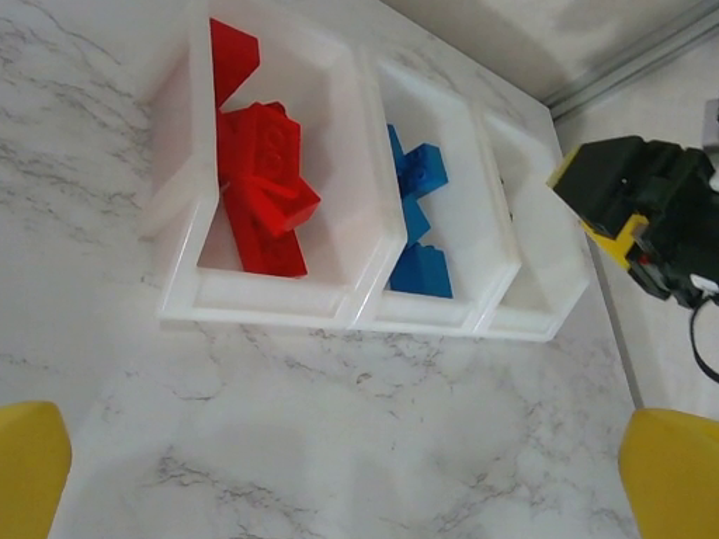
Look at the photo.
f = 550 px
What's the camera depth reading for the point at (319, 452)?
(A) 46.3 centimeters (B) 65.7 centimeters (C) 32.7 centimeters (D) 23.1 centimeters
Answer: C
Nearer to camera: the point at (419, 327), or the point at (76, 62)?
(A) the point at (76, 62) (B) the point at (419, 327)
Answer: A
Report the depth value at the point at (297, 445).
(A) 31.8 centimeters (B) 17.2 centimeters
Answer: A
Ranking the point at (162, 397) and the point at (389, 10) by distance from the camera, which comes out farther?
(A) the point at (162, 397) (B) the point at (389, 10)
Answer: B
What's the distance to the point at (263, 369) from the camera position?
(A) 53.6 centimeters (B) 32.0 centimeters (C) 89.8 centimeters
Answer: B
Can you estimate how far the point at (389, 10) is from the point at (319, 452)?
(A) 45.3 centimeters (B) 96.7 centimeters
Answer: A
